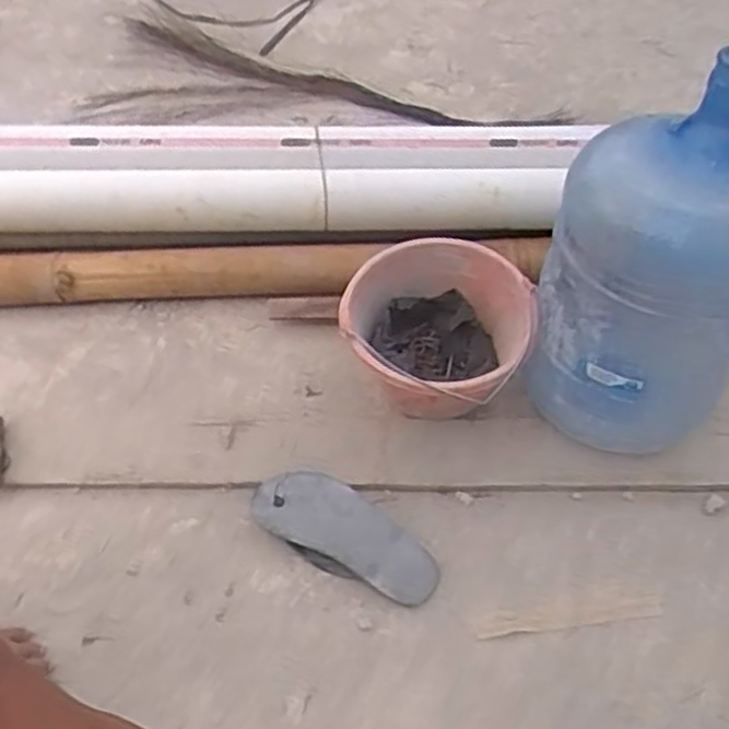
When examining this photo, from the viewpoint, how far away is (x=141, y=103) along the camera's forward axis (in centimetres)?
167.7

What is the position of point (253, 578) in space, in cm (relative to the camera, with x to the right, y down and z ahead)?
(-14.5, 27.8, 102.7)

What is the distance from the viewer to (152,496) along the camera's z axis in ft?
3.565

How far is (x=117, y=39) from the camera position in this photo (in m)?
1.877

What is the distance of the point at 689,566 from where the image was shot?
1033mm

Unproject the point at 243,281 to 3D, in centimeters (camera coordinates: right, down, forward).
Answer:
(-19.3, -13.2, 128.1)

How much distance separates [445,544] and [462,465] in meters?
0.119

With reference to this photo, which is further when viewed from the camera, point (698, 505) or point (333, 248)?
point (333, 248)

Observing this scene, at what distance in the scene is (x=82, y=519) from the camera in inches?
42.24

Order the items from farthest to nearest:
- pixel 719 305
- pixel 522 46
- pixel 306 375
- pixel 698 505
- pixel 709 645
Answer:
pixel 522 46, pixel 306 375, pixel 698 505, pixel 709 645, pixel 719 305

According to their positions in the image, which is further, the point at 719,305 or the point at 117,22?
the point at 117,22

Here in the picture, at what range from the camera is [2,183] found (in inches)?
49.87

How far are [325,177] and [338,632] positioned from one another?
2.274 ft

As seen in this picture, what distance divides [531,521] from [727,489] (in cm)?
28.4

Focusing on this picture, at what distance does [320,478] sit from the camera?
1062mm

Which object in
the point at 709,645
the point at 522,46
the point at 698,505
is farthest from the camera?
the point at 522,46

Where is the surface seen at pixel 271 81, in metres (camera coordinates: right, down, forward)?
(-0.197, -0.601, 1.722)

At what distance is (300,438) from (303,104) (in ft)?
2.831

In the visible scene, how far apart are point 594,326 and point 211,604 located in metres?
0.594

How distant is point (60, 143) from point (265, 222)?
34.7 centimetres

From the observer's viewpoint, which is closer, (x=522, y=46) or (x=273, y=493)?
(x=273, y=493)

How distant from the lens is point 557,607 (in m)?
0.999

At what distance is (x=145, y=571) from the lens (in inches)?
41.17
